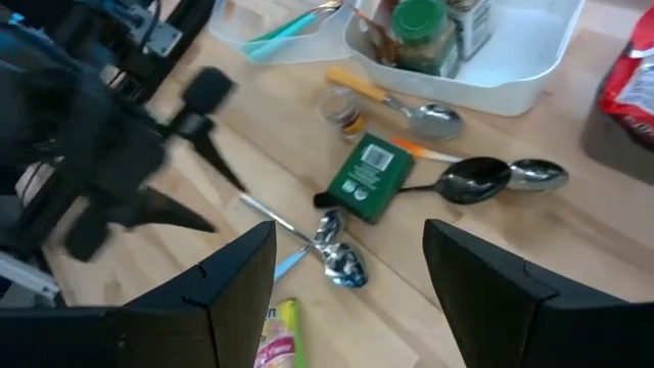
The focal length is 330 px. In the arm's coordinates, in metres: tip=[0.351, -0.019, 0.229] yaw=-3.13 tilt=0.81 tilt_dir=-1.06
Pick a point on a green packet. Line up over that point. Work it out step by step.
Green packet: pixel (373, 173)
Spot straight below the gripper: (451, 275)
Error right in the image ≈ -0.060 m
Error up in the image ≈ 0.100 m
Image right, in the arm's axes = (cos(yaw), sin(yaw)) = (cos(-3.13), sin(-3.13)) = (-1.000, -0.012)
Image up, in the arm's axes = (-sin(yaw), cos(yaw)) = (0.012, -1.000)
Move = error right × image right + error up × image up = -0.060 × (-1.000, -0.012) + 0.100 × (0.012, -1.000) = (0.061, -0.099) m
Target = tip + move = (0.351, -0.019) + (0.061, -0.099) = (0.412, -0.118) m
Distance to move = √(0.061² + (-0.099)²) = 0.116 m
Lined up before moving (within 0.02 m)? 0.116 ≥ 0.02, so no
